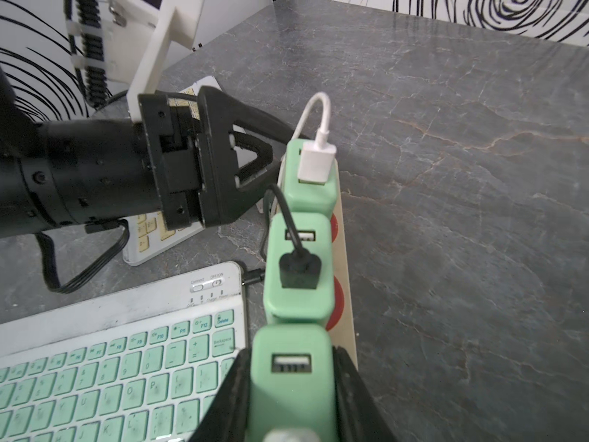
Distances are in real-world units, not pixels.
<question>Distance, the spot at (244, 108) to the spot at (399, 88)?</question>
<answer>approx. 20.5 cm</answer>
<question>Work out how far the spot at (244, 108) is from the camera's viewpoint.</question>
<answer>approx. 13.8 cm</answer>
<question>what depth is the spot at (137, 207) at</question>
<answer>approx. 14.7 cm</answer>
